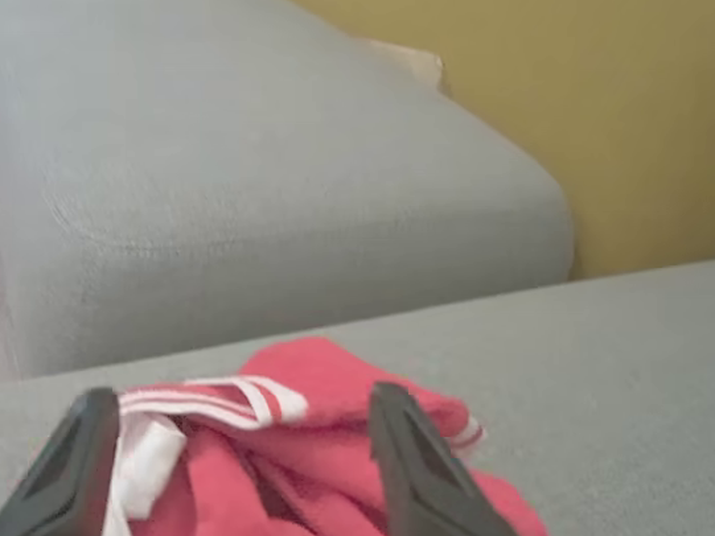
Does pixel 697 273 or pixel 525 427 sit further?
pixel 697 273

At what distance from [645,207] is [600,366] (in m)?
0.40

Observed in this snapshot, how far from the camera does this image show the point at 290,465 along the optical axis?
0.17 meters

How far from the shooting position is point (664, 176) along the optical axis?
0.72 metres

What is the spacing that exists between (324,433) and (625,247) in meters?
0.66

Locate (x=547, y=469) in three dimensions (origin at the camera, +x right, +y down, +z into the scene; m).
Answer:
(0.088, 0.094, 0.310)

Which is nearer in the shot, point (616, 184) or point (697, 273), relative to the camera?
point (697, 273)

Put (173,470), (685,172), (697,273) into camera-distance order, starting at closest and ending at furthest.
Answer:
(173,470) → (697,273) → (685,172)

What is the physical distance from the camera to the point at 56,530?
2.73 inches

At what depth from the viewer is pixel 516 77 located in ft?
2.81

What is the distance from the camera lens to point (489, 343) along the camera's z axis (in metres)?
0.40

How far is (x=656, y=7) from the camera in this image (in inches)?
27.84

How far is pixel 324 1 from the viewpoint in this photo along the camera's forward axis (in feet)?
3.99

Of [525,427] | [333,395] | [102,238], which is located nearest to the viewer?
[333,395]

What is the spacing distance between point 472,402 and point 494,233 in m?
0.35

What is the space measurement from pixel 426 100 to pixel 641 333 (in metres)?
0.46

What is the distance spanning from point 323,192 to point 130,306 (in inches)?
7.95

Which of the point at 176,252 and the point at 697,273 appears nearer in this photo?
the point at 176,252

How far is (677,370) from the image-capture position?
16.04 inches

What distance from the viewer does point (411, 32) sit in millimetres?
1017

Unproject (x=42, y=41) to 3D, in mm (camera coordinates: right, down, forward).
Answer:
(-385, -282, 775)

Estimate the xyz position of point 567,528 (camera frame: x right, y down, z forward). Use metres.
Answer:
(0.089, 0.111, 0.281)

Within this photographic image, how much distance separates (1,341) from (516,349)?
2.334 feet
